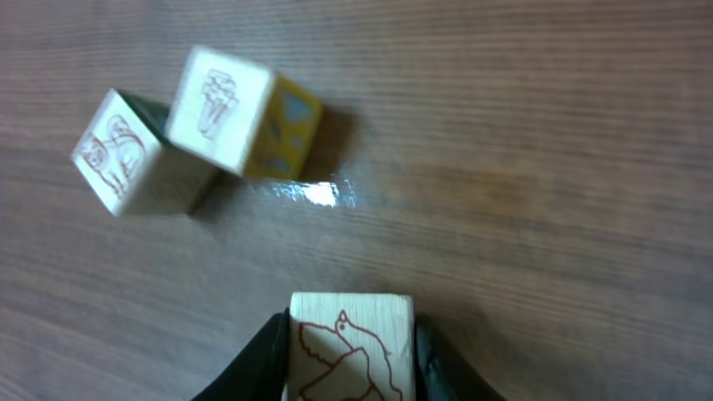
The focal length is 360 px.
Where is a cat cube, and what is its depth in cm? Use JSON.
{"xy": [243, 120], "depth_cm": 9.8}
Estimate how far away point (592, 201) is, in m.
0.095
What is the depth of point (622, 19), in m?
0.094
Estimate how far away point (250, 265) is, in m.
0.132
